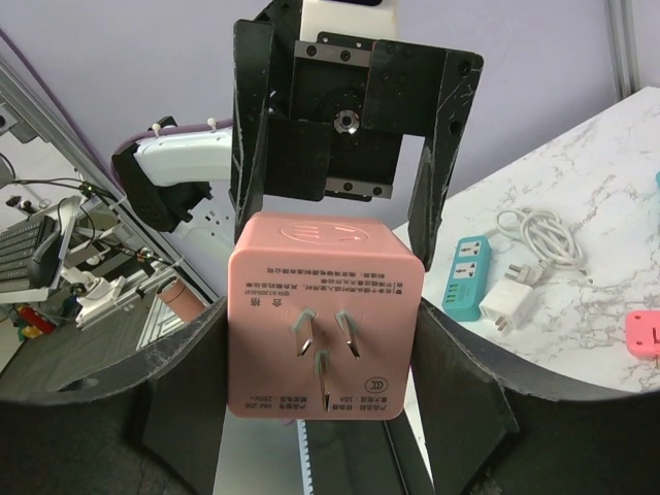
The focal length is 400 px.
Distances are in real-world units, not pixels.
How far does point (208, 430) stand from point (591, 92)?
1026mm

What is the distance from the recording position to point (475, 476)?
7.9 centimetres

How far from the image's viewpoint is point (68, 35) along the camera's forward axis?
2.209 feet

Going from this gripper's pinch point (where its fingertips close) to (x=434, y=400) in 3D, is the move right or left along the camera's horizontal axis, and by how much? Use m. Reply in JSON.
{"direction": "right", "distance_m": 0.031}

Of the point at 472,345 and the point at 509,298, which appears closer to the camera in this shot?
the point at 472,345

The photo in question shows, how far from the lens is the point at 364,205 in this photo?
2.983 ft

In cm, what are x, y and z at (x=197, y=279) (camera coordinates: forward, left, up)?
(91.5, 29.7, -7.1)

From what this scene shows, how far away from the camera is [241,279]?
0.119 metres

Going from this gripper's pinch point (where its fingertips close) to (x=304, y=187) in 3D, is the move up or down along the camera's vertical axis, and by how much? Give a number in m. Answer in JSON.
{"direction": "up", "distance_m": 0.060}

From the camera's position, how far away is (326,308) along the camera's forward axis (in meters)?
0.123

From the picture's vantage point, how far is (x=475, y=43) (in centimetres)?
77.0

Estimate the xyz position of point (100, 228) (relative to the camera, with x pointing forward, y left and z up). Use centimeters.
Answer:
(83.7, 47.6, 4.2)

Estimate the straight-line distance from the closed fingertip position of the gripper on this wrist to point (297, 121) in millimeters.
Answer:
137

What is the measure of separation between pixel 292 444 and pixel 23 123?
716mm

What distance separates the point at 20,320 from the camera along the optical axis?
168.68 inches

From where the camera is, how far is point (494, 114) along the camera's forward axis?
2.775ft

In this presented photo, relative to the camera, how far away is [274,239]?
0.127 meters

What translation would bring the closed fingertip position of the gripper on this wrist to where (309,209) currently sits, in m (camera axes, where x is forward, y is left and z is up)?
(0.748, 0.039, 0.107)

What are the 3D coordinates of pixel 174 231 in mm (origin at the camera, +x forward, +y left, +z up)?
(546, 208, 23)

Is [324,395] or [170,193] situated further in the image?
[170,193]

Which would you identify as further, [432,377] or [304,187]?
[304,187]

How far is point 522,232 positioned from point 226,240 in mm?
453

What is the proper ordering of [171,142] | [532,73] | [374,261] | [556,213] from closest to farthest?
[374,261]
[171,142]
[556,213]
[532,73]

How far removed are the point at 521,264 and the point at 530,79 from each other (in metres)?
0.432

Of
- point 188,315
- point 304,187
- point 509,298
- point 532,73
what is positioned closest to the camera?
point 304,187

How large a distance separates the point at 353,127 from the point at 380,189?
0.143ft

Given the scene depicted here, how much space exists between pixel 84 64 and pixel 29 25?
89mm
